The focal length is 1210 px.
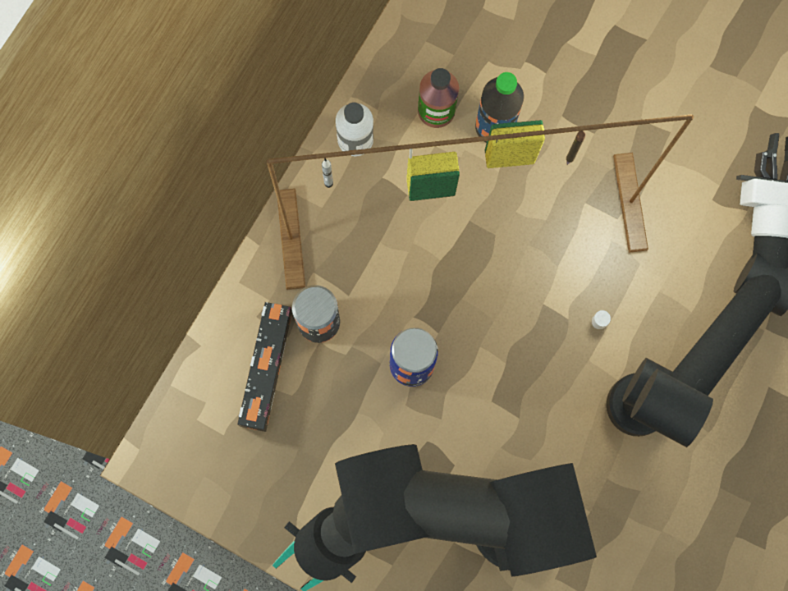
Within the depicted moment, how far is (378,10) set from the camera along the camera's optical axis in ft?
9.569

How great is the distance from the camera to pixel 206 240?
253.3 centimetres

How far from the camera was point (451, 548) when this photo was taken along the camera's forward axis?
181.0 cm

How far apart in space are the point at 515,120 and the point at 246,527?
2.425ft

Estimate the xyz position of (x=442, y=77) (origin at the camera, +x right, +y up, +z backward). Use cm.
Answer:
(7.3, 32.6, -181.9)

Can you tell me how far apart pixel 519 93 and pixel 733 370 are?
1.768ft

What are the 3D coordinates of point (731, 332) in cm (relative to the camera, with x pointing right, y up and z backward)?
(46.3, -5.0, -166.4)

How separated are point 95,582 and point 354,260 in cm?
120.1

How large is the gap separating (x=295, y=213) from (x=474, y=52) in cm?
39.6

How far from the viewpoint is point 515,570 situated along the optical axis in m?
1.401

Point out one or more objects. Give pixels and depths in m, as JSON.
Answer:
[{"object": "marker", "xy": [575, 147], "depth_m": 1.581}, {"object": "sponge", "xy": [432, 176], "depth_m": 1.569}]

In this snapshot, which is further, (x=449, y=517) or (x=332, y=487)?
(x=332, y=487)

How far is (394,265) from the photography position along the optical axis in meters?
1.899

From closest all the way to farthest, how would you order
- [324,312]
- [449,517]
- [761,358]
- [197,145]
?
[449,517] → [324,312] → [761,358] → [197,145]

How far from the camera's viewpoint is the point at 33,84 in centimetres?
145.0

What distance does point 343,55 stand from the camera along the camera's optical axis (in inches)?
111.00

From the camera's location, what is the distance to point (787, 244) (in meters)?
1.824

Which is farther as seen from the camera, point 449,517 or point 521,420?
point 521,420
